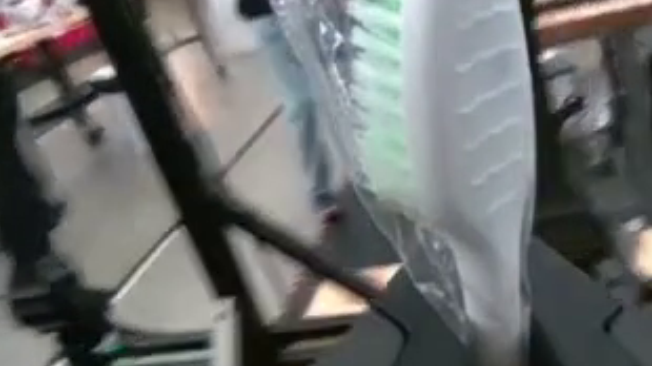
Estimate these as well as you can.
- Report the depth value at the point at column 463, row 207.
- 74 mm.
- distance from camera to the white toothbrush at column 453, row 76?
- 71 mm.
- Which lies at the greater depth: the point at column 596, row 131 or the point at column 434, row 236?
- The point at column 596, row 131.
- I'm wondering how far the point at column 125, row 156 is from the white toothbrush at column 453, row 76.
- 5097 mm.
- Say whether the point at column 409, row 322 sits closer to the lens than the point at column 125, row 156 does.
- Yes.
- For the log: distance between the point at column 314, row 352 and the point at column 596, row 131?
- 1964 mm.
